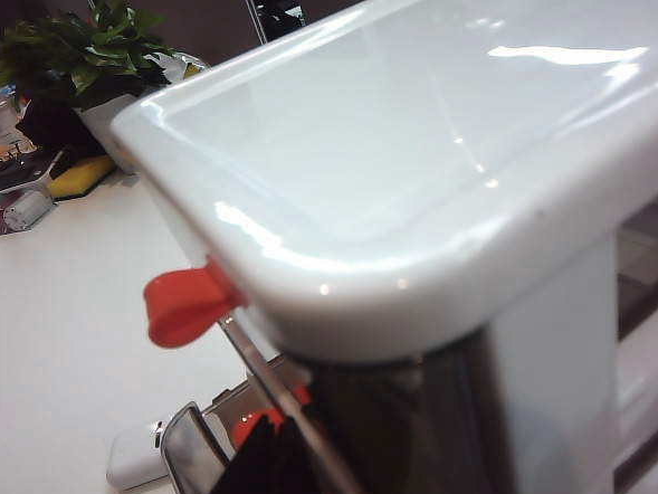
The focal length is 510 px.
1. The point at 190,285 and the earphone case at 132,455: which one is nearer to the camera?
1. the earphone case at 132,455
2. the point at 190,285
2.
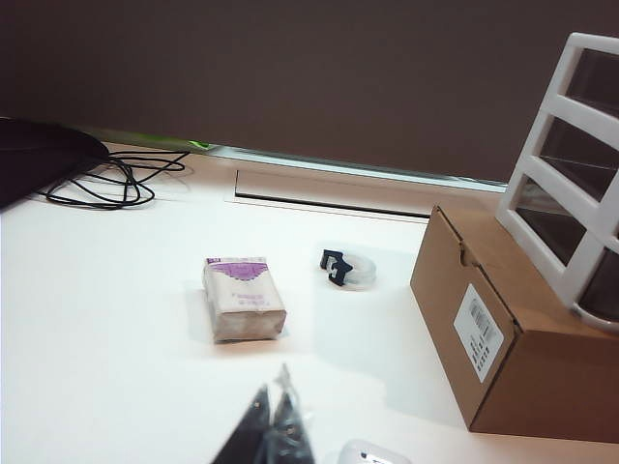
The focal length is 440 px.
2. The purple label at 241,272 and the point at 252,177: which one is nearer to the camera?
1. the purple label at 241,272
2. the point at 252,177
1.
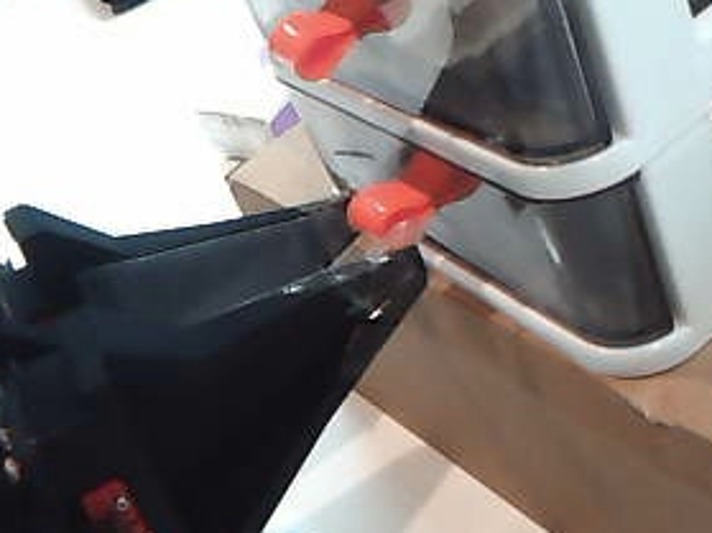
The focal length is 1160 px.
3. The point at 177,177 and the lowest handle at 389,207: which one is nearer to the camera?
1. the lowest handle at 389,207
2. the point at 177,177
1.
